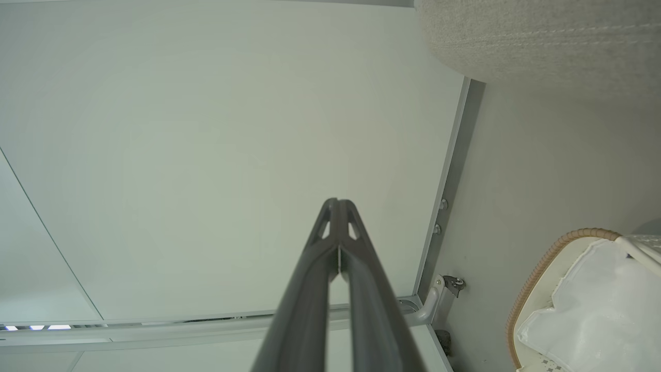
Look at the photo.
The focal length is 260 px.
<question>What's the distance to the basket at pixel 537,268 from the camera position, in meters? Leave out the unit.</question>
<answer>0.371</answer>
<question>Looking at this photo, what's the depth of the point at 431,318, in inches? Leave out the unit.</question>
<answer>35.9</answer>
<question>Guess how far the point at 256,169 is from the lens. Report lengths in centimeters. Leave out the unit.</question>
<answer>71.0</answer>
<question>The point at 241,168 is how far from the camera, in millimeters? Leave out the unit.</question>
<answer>704</answer>
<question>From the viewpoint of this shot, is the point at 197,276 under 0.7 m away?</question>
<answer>no</answer>
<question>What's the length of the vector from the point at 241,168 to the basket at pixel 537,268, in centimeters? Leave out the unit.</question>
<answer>68.3</answer>
